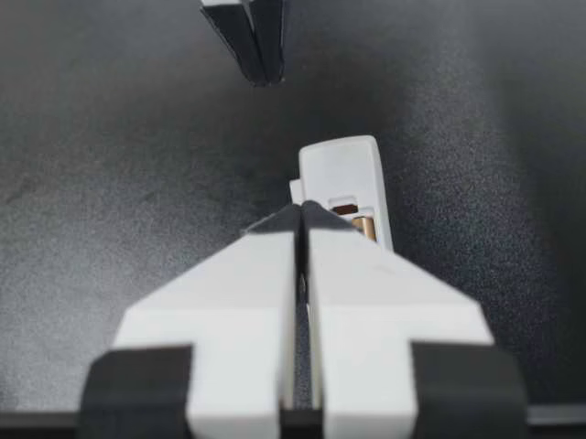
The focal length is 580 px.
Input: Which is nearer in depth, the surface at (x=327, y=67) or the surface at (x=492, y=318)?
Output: The surface at (x=492, y=318).
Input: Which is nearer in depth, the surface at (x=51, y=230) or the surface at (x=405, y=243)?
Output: The surface at (x=405, y=243).
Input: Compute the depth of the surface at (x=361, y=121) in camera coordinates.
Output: 36.3 cm.
